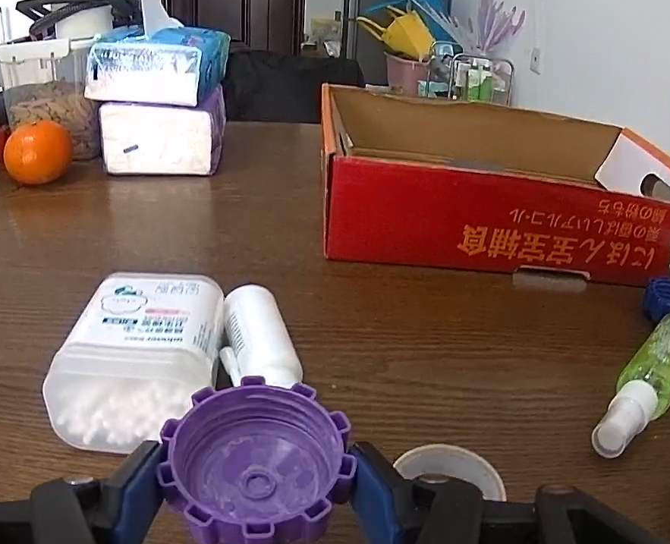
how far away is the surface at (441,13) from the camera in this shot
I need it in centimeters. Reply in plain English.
The distance from the camera to the surface at (441,13) is 239.6 cm.
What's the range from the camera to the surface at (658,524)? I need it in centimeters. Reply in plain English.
The surface at (658,524) has a depth from the camera of 19.9 cm.
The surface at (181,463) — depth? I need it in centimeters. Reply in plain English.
The distance from the camera to the surface at (181,463) is 13.0 cm.
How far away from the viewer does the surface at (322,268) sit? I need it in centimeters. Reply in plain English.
The surface at (322,268) is at a depth of 35.8 cm.
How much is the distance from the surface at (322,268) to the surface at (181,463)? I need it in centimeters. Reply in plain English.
The estimated distance from the surface at (181,463) to the surface at (322,268) is 23.5 cm.
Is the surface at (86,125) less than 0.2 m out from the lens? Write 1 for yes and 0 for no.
0
